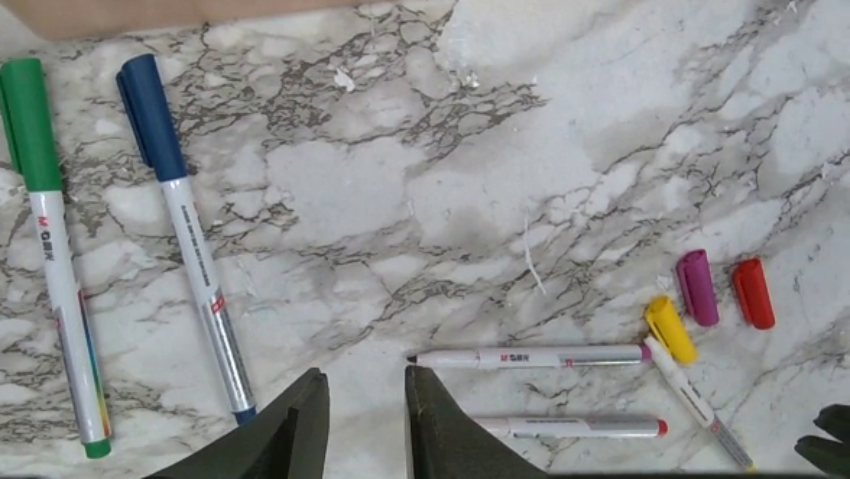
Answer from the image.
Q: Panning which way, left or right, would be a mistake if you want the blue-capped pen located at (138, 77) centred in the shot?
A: right
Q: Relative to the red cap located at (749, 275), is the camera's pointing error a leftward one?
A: yes
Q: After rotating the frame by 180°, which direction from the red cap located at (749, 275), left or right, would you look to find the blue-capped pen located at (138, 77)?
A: right
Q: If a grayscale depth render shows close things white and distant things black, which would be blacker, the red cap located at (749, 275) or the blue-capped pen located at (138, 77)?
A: the red cap
